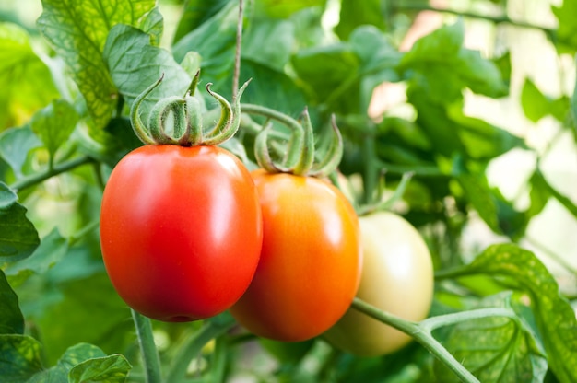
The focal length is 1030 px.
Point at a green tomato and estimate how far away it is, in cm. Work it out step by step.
Pixel: (387, 285)
Edge pixels: (367, 355), (406, 221)
Span in pixels = sqrt((406 - 367)^2 + (355 - 221)^2) = 140 px
True span ≈ 6.4 cm
Depth = focal length * true span / span in pixels = 1030 * 6.4 / 140 = 47.1 cm
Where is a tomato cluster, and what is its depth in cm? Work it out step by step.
Pixel: (255, 240)
Edge pixels: (106, 188), (429, 304)
Span in pixels = sqrt((429 - 106)^2 + (304 - 188)^2) = 343 px
True span ≈ 12.4 cm
Depth = focal length * true span / span in pixels = 1030 * 12.4 / 343 = 37.2 cm
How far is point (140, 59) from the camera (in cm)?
39.0
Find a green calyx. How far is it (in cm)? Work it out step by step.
Pixel: (184, 119)
Edge pixels: (130, 120), (240, 117)
Span in pixels = sqrt((240 - 130)^2 + (120 - 117)^2) = 110 px
True span ≈ 3.9 cm
Depth = focal length * true span / span in pixels = 1030 * 3.9 / 110 = 36.5 cm
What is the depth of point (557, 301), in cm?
45.5
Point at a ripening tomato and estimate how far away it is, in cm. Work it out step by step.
Pixel: (180, 231)
Edge pixels: (178, 146), (182, 319)
Span in pixels = sqrt((182 - 178)^2 + (319 - 146)^2) = 173 px
True span ≈ 6.0 cm
Depth = focal length * true span / span in pixels = 1030 * 6.0 / 173 = 35.7 cm
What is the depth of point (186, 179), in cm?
35.1
